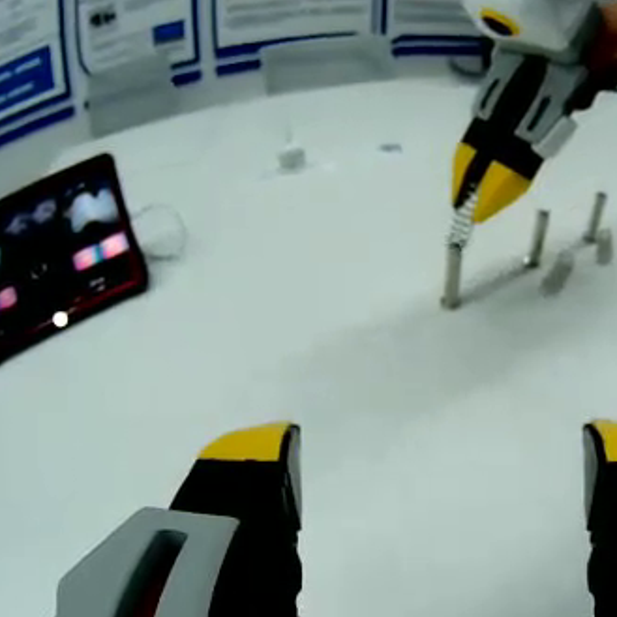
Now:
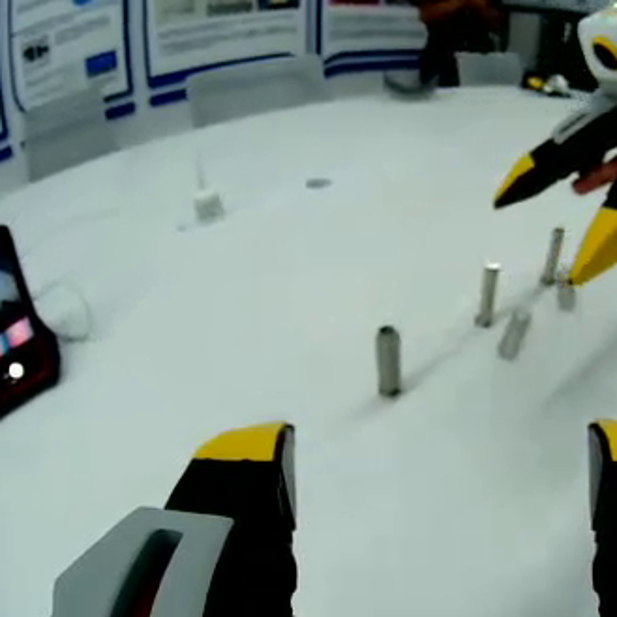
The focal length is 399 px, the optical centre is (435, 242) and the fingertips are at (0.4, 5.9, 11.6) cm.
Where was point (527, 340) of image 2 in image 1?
[568, 283]
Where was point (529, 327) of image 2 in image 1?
[571, 272]
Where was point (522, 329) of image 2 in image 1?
[565, 272]
